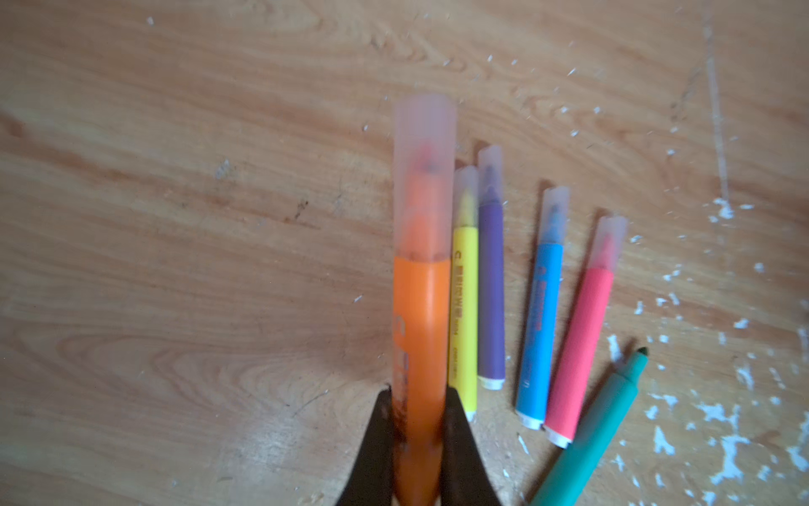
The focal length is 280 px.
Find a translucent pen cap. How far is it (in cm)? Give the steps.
Position in the image: (554, 195)
Endpoints: (551, 243), (556, 187)
Size in pixels = sqrt((556 - 551)^2 + (243 - 187)^2) = 56 px
True size: about 3.5 cm
Distance from the camera = focal length * true size / size in pixels = 280 * 3.5 / 56 = 17.5 cm
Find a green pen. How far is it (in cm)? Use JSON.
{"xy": [563, 485], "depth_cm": 15.2}
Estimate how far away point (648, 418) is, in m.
0.177
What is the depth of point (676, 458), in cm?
17.5
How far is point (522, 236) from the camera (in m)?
0.184
